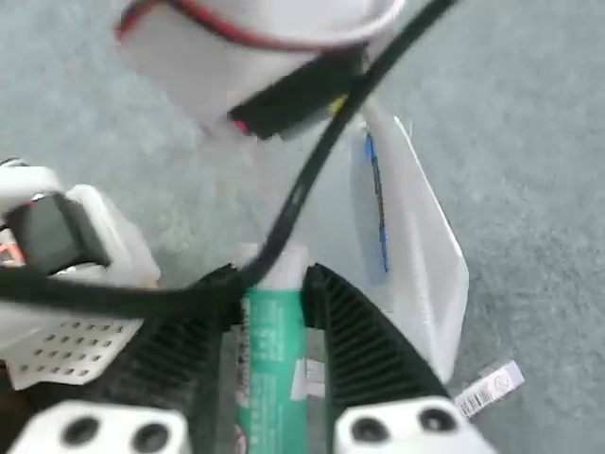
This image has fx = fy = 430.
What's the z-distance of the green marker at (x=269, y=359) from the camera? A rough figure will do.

Around 5in

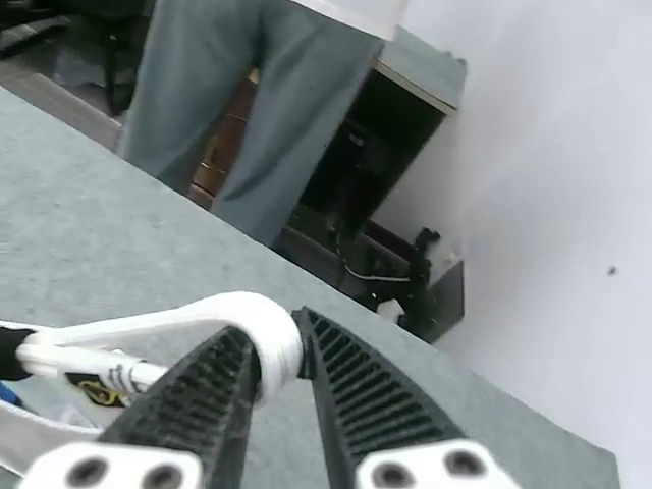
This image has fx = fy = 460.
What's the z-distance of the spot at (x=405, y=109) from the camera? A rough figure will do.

Around 57in

